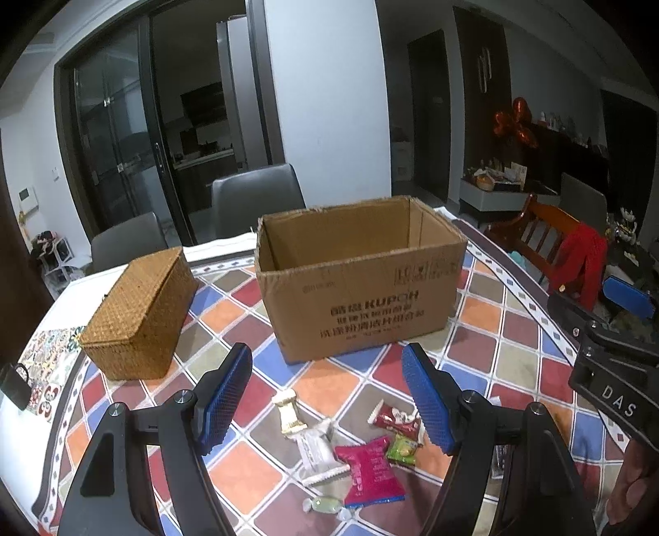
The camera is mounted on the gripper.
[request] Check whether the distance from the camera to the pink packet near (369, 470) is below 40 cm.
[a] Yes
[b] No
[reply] a
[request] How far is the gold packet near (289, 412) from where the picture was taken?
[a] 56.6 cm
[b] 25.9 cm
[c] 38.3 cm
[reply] b
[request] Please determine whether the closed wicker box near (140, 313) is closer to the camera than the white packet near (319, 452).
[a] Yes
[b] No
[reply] b
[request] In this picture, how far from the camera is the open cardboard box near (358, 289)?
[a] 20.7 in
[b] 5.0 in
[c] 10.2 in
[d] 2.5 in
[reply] c
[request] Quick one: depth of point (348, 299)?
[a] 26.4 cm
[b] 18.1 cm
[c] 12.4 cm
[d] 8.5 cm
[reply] a
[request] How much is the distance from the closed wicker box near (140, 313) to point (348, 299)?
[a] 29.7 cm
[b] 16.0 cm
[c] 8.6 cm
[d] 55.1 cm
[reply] a
